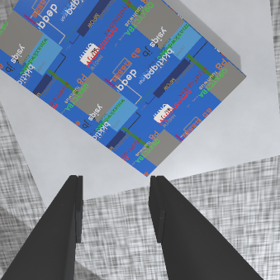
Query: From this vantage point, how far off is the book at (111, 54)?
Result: Roughly 33.2 cm
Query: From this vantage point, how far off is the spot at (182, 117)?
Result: Roughly 36.8 cm
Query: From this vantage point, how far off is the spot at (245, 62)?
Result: Roughly 36.4 cm
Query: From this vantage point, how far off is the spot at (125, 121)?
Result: Roughly 36.4 cm
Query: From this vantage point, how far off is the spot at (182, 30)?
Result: Roughly 32.9 cm
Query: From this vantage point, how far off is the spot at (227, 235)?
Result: Roughly 46.3 cm
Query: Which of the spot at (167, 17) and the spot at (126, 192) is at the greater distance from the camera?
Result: The spot at (126, 192)
